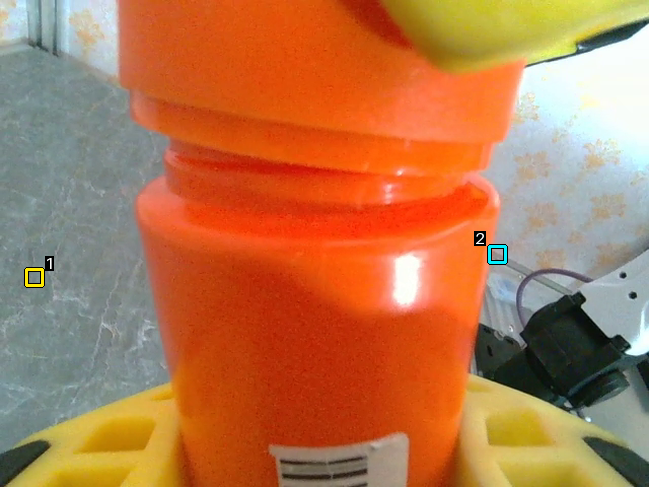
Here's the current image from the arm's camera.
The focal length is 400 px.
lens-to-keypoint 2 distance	69.7 cm
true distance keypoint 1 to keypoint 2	66.0 cm
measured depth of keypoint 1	32.2 cm
